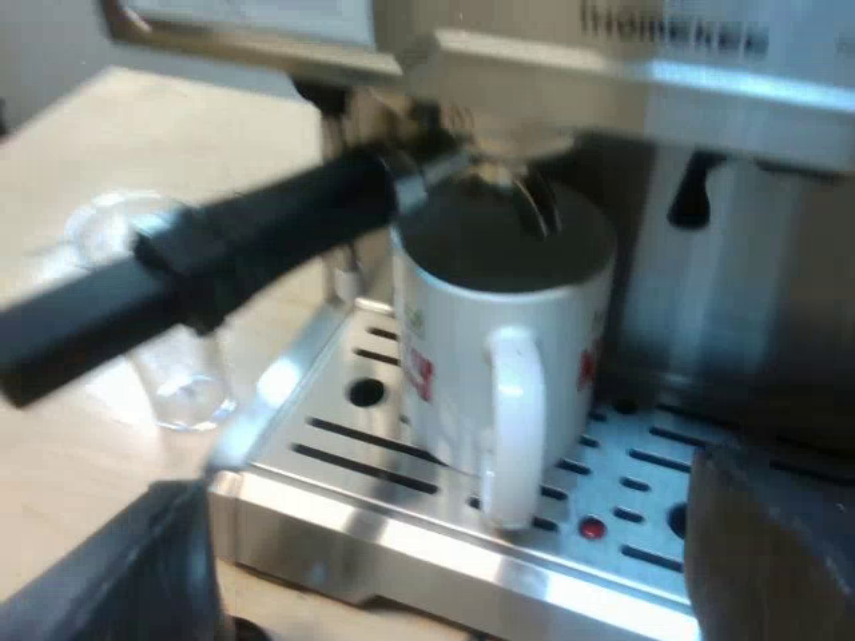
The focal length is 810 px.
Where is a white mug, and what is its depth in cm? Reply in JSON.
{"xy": [500, 333], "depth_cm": 27.4}
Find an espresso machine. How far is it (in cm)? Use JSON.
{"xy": [699, 119], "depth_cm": 18.3}
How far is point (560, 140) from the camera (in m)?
0.242
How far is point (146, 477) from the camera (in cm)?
40.4
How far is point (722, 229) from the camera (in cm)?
31.5
